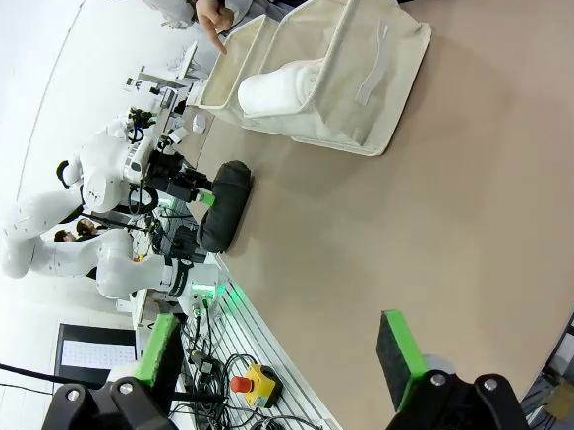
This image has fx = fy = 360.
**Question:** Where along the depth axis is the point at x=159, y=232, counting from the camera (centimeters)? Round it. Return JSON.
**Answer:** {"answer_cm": 219}

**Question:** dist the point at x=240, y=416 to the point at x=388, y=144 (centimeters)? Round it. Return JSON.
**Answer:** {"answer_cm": 77}

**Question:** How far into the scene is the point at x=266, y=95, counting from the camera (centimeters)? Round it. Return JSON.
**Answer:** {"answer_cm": 52}

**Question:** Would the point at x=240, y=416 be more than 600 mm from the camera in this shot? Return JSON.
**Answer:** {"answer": true}

